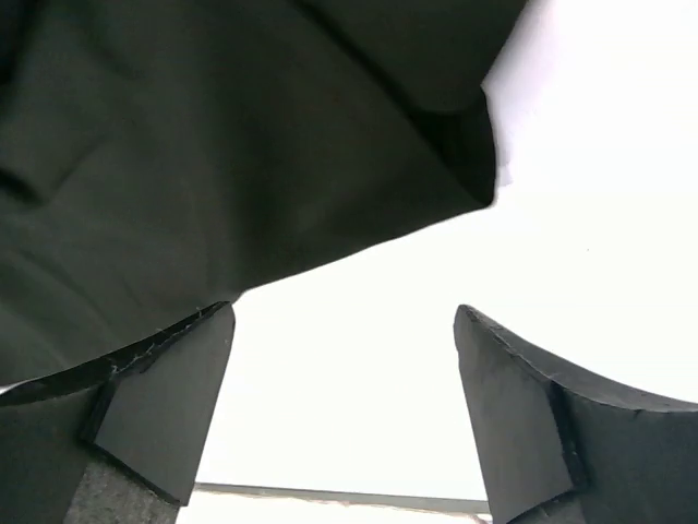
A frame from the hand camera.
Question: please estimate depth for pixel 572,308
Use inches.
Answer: About 6.7in from the camera.

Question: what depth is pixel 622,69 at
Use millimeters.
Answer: Maybe 122mm.

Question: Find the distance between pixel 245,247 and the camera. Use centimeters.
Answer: The camera is 20.0cm from pixel 245,247.

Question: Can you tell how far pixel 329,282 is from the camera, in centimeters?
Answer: The camera is 20.9cm from pixel 329,282.

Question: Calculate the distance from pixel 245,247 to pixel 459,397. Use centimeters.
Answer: That's roughly 13.3cm.

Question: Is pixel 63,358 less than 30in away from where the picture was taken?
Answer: Yes.

